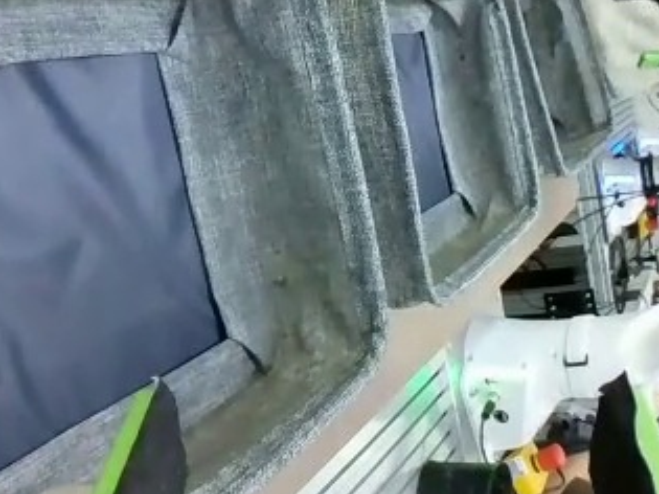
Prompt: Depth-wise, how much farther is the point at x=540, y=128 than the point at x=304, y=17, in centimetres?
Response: roughly 38.8 centimetres

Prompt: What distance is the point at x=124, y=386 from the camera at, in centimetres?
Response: roughly 35.0 centimetres

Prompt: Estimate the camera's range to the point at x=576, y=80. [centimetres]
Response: roughly 97.2 centimetres

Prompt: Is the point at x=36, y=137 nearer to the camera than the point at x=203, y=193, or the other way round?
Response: the point at x=36, y=137

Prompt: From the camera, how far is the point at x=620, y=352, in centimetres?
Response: roughly 94.1 centimetres

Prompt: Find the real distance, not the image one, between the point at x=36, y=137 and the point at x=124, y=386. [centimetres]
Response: roughly 12.3 centimetres

